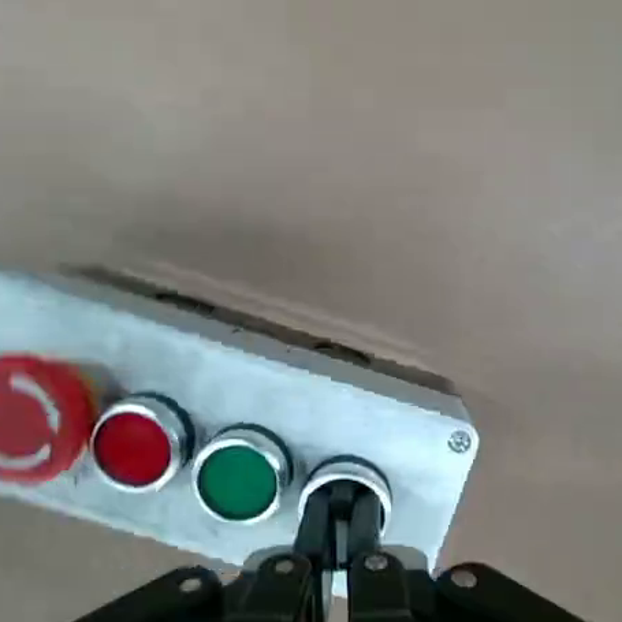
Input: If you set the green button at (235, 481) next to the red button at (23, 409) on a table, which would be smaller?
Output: green button
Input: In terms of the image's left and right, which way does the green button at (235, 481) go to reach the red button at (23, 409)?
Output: left
